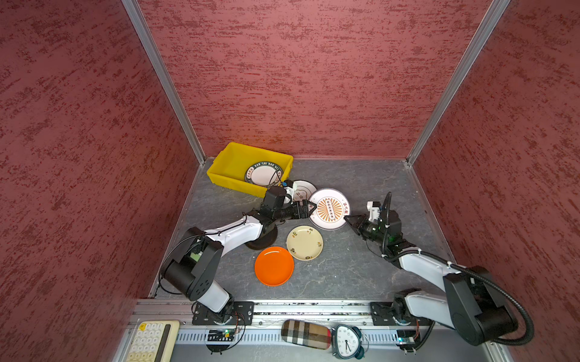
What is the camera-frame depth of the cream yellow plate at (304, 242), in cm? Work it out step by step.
Edges: (286, 242), (323, 242)
Real span ≈ 15.5 cm
Span in the image = 323 - 286 = 37 px
Focal length ≈ 220 px
Depth = focal length · real span / span in the image = 220 · 15.5 / 37 = 92.2 cm
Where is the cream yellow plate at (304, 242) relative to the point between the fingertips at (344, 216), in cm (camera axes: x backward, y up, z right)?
-3.6, -11.5, -15.9
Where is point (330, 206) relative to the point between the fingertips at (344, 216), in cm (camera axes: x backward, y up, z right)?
-2.5, 4.0, -5.3
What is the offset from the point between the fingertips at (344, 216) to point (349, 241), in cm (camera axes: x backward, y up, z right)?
-5.1, -11.4, 3.0
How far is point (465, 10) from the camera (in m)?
0.755
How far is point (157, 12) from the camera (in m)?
0.754
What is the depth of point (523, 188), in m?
0.658
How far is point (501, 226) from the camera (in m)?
0.725
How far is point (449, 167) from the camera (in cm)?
97.8
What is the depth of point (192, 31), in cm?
79.4
